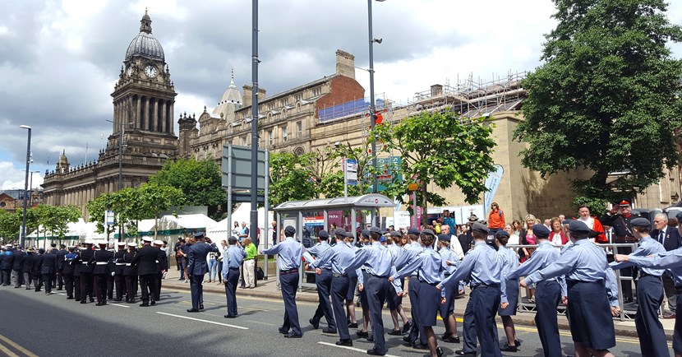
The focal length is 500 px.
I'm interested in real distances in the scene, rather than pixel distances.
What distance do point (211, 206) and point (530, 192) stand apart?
1582 inches

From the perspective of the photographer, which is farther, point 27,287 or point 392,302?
point 27,287

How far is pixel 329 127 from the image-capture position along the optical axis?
49.6 m

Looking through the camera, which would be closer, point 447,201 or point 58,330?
point 58,330

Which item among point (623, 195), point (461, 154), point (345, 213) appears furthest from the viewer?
point (623, 195)

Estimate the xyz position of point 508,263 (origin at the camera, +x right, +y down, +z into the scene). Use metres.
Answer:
(2.55, 1.30, 7.60)

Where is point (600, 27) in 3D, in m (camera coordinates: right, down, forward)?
(14.32, -8.33, 27.50)

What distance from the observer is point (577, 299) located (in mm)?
5914

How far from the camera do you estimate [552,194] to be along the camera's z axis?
109ft

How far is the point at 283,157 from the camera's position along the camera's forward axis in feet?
97.6

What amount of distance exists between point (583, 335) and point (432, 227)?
39.8 feet

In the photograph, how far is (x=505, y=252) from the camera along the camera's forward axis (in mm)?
7719

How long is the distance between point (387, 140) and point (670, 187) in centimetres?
3374

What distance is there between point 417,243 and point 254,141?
387 inches

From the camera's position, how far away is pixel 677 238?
8977 millimetres

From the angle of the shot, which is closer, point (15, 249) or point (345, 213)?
point (345, 213)

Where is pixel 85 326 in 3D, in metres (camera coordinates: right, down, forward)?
(-5.57, 3.23, 10.84)

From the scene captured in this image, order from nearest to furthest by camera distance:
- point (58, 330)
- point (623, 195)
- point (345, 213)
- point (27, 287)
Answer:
point (58, 330)
point (345, 213)
point (27, 287)
point (623, 195)

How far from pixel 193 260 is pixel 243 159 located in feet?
24.8

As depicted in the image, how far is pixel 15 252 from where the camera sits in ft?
77.7

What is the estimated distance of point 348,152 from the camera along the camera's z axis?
76.3 ft

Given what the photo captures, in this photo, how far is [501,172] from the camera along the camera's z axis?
30.5 meters

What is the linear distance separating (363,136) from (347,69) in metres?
24.0
